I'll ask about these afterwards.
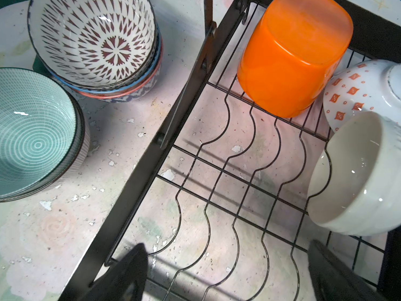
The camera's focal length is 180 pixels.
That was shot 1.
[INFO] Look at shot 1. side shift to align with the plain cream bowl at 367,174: right 0.109 m
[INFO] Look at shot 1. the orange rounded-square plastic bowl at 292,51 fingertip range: 0.164 m
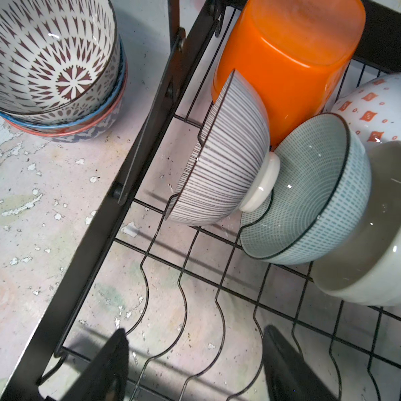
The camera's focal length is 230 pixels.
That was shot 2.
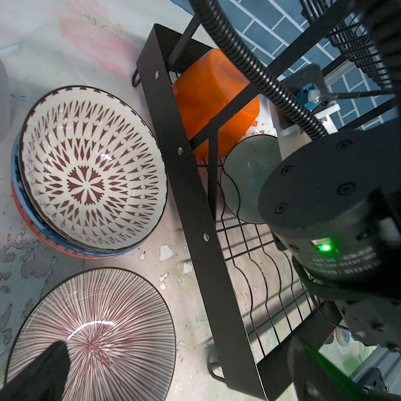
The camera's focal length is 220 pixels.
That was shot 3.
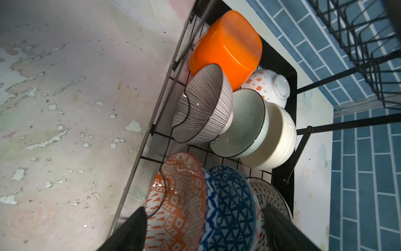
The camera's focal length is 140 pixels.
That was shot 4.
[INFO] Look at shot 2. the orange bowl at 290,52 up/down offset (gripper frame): up 0.109 m
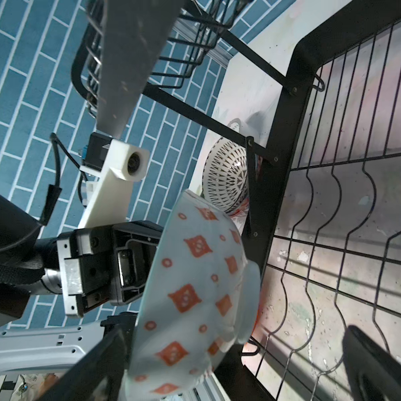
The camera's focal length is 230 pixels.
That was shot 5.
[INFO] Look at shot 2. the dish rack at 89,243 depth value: 0.162 m
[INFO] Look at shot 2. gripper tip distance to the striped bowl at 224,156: 0.087 m
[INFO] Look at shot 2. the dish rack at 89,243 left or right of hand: left
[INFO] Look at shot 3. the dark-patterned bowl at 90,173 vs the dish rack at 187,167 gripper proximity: the dark-patterned bowl
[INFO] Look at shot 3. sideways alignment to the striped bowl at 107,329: left 0.061 m
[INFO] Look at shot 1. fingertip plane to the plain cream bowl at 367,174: 0.051 m
